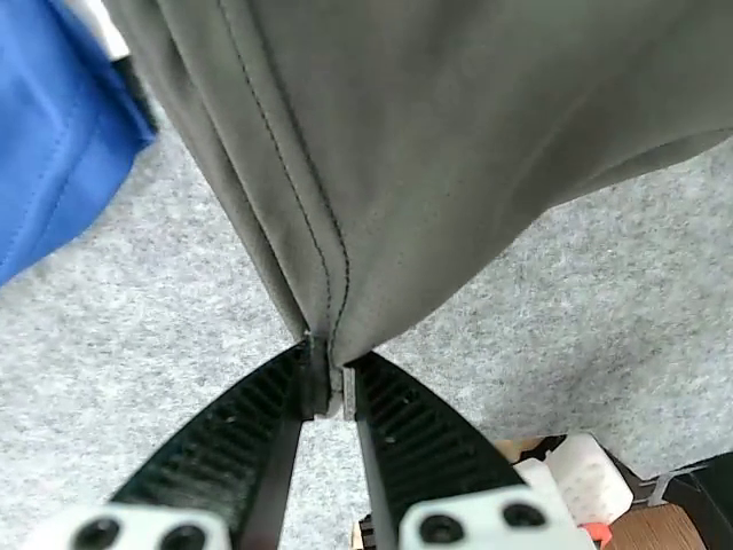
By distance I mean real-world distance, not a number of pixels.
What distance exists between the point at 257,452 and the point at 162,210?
3.63 inches

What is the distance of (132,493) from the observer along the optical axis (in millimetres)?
80

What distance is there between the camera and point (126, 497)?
78 millimetres

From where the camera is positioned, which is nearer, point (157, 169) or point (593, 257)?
point (157, 169)

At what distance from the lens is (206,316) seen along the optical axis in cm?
18.1

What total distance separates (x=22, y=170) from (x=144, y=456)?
140 mm

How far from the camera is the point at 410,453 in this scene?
0.090m

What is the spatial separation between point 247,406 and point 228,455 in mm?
15

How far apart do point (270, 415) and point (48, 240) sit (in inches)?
3.40

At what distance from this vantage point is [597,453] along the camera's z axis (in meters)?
0.240

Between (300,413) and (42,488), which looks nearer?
(300,413)

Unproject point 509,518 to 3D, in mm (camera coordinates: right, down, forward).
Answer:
(23, 36, 75)

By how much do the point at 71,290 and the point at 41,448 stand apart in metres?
0.083

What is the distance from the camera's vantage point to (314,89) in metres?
0.127

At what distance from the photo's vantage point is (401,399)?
0.106 metres

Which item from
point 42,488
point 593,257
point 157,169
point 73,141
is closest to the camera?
point 73,141

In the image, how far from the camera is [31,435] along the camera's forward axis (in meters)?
0.204

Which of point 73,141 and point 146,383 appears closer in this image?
point 73,141

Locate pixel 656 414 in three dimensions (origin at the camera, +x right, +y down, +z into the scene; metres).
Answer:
(0.141, 0.068, 0.242)

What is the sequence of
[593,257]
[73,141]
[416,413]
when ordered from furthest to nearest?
[593,257], [73,141], [416,413]

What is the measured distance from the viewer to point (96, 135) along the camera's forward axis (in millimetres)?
125

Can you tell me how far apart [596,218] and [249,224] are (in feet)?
0.382

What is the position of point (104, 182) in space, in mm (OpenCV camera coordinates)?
(-64, -22, 136)
